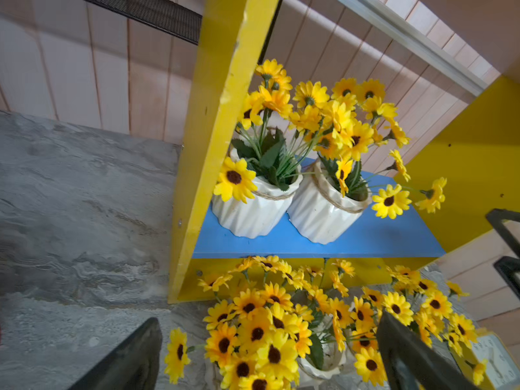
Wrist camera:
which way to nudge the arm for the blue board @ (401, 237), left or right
Right.
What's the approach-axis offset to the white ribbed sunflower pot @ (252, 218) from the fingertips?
5.4 inches.
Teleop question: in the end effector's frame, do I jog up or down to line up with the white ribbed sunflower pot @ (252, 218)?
Down.
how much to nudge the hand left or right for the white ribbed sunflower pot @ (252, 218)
Left by 0.7 inches.
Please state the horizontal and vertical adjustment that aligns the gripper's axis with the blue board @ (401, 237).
Right by 9.5 inches, down by 5.9 inches.
